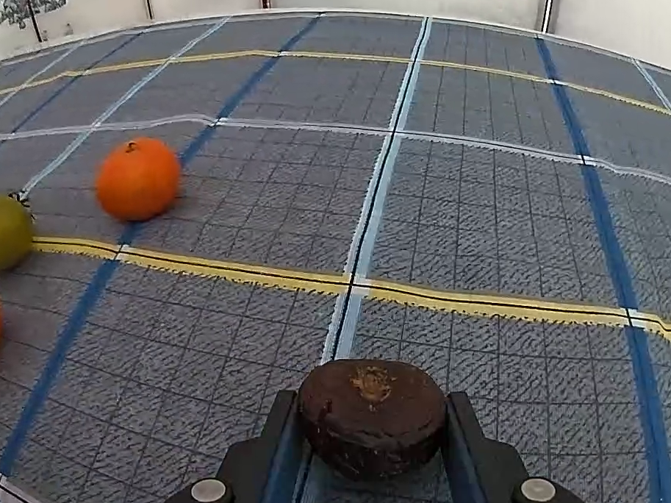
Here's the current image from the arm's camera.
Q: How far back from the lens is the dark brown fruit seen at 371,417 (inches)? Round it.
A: 4 inches
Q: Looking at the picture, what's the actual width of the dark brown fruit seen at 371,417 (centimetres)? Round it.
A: 3 centimetres
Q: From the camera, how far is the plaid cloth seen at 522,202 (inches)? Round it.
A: 8 inches
